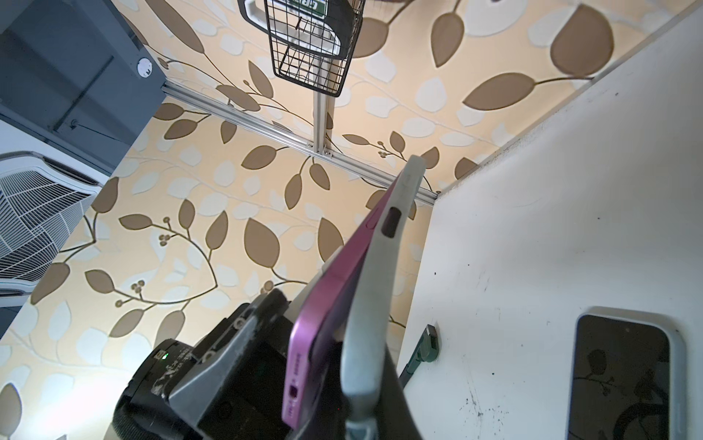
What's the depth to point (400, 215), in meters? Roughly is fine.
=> Close to 0.10 meters.
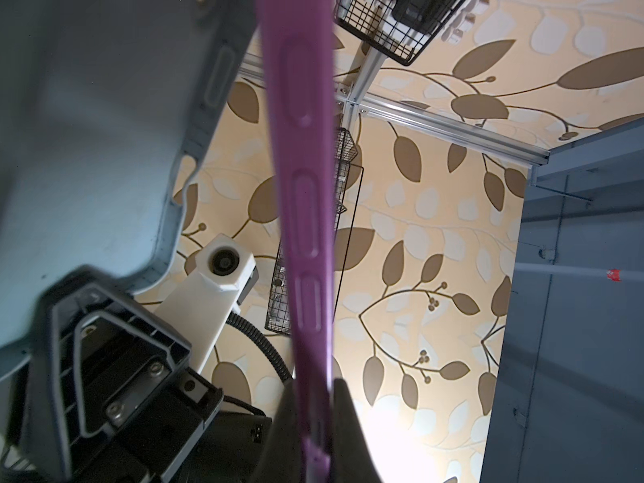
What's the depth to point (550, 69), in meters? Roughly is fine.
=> Close to 0.47 meters.
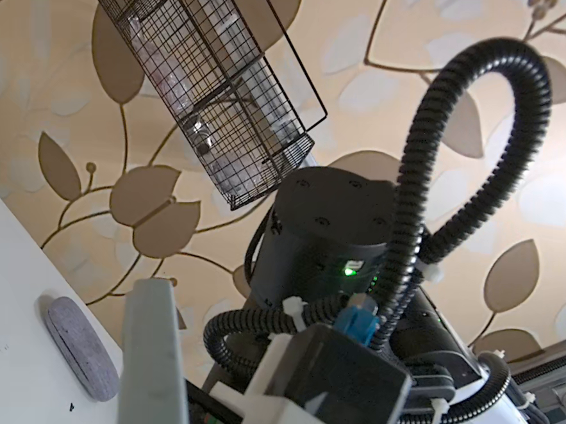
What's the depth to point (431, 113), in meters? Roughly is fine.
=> Close to 0.16 meters.
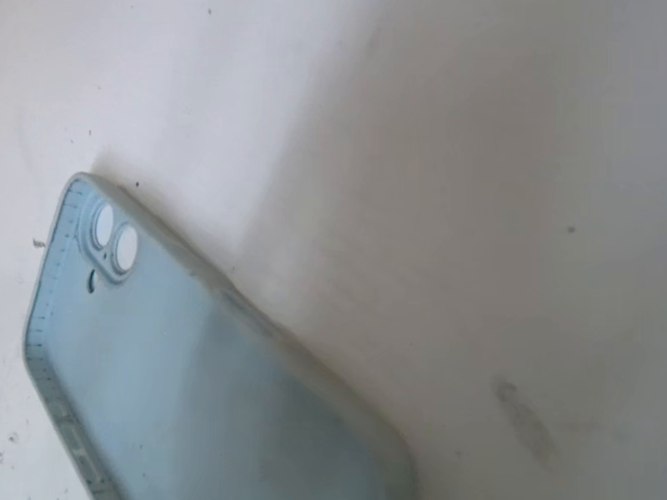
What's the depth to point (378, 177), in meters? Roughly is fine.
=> Close to 0.12 meters.
